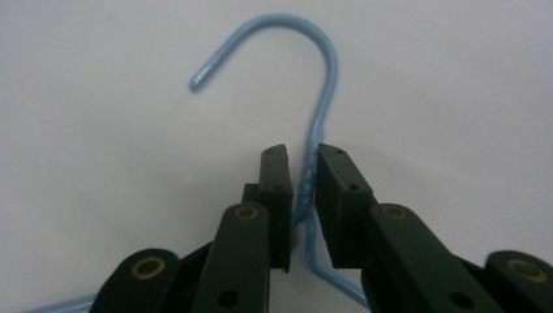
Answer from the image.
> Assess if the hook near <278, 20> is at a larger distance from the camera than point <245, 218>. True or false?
true
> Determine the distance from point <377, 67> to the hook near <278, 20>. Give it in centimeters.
approximately 4.8 cm
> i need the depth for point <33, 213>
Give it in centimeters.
approximately 11.6 cm
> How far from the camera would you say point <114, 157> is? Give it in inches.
approximately 4.7 in
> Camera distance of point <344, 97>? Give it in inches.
approximately 4.7 in
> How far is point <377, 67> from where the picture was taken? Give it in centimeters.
approximately 12.1 cm
